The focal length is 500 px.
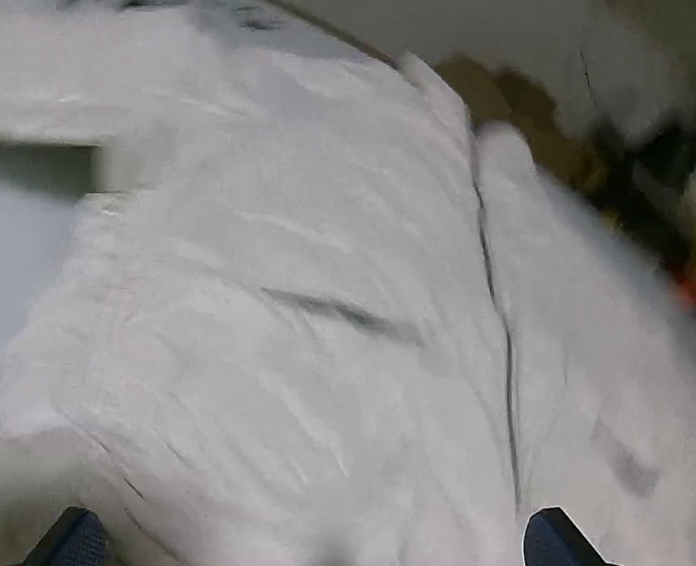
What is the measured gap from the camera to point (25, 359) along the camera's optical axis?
0.16m

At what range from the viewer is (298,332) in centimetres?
25.3

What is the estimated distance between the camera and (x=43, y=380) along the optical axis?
161 millimetres

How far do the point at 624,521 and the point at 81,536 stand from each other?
359 millimetres

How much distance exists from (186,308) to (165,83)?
0.687 ft

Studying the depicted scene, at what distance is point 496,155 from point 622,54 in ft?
5.12

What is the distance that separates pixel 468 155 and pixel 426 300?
0.28 metres

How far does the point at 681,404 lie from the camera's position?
1.604ft

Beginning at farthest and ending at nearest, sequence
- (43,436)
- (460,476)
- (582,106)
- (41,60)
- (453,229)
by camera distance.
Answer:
(582,106)
(453,229)
(41,60)
(460,476)
(43,436)

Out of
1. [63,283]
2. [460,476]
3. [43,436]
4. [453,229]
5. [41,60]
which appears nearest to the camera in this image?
[43,436]

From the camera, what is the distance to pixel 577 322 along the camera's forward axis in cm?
44.3

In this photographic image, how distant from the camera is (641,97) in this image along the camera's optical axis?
1701mm

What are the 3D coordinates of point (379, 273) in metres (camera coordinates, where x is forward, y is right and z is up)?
(0.315, 0.020, 0.006)

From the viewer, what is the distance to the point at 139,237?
231 mm

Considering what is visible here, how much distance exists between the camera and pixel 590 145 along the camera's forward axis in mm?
1804

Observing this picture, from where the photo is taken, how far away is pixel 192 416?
7.60 inches

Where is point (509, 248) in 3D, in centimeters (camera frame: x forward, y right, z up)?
(46.8, 15.7, 3.7)

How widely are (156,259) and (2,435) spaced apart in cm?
11.3

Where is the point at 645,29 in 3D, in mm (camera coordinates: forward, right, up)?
(1513, 1159, 1044)

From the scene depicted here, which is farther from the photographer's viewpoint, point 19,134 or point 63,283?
point 19,134

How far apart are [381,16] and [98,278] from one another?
184.8cm

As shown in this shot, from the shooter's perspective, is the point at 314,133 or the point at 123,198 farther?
the point at 314,133

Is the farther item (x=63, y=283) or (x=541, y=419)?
(x=541, y=419)
